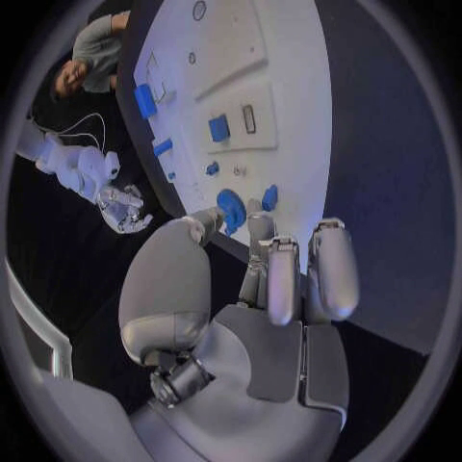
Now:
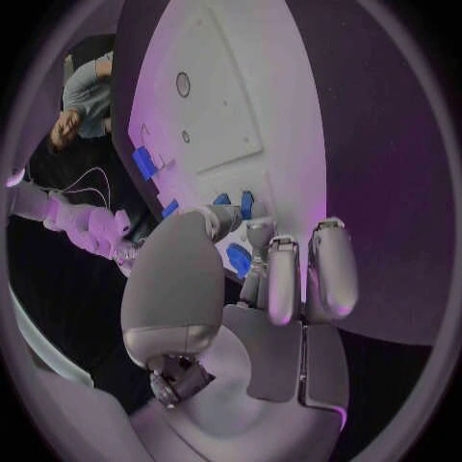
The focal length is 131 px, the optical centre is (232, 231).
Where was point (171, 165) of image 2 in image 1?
[172, 98]
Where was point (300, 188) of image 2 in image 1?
[305, 101]
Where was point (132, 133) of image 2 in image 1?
[137, 74]
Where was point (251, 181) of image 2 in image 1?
[253, 95]
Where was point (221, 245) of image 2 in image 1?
[212, 195]
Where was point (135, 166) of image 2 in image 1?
[134, 114]
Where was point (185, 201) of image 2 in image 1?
[179, 140]
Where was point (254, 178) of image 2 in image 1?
[256, 91]
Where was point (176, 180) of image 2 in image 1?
[174, 115]
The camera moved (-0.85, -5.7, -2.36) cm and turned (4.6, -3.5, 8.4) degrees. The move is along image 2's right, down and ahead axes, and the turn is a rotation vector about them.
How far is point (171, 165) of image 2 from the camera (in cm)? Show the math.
Match in image 1: (172, 98)
Lens distortion: too large to triangulate
Estimated depth ≈ 21.1 cm
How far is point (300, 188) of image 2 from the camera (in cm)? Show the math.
Match in image 1: (305, 101)
Lens distortion: too large to triangulate
Estimated depth ≈ 10.4 cm
